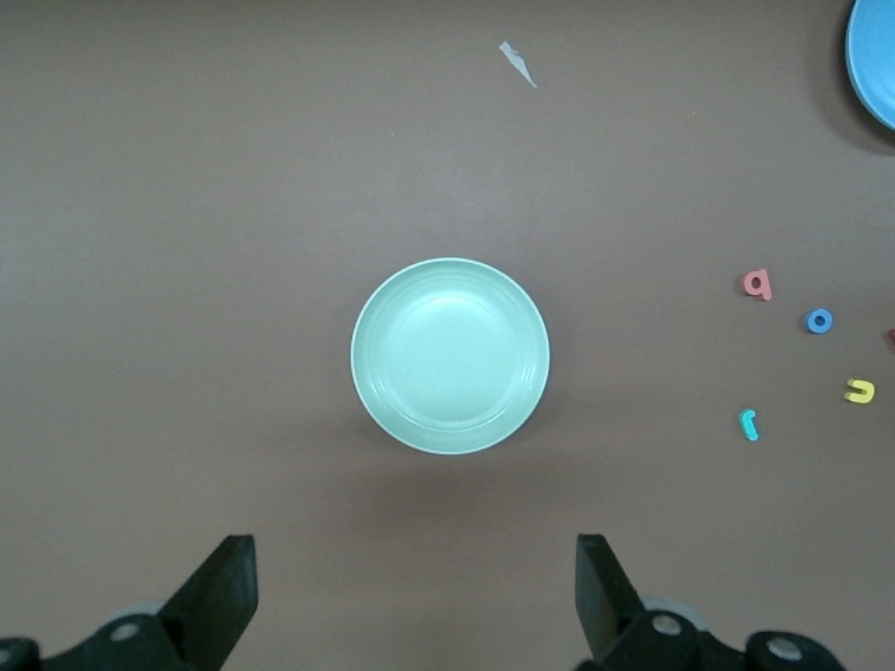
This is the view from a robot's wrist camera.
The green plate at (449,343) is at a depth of 555 mm.
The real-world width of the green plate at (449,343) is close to 196 mm.
